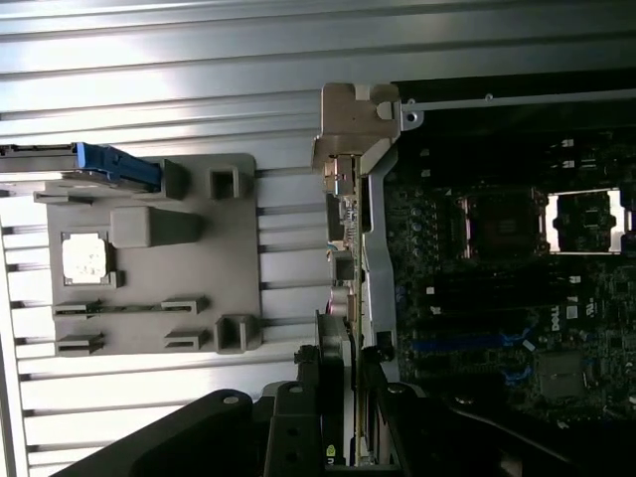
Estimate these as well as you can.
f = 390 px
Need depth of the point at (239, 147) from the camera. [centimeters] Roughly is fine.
41cm
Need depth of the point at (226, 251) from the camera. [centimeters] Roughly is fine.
41cm
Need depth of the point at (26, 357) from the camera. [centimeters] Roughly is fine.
43cm
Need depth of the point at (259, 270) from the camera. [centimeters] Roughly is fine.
42cm
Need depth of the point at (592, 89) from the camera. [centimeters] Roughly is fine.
25cm
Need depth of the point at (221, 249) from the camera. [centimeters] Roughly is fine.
41cm
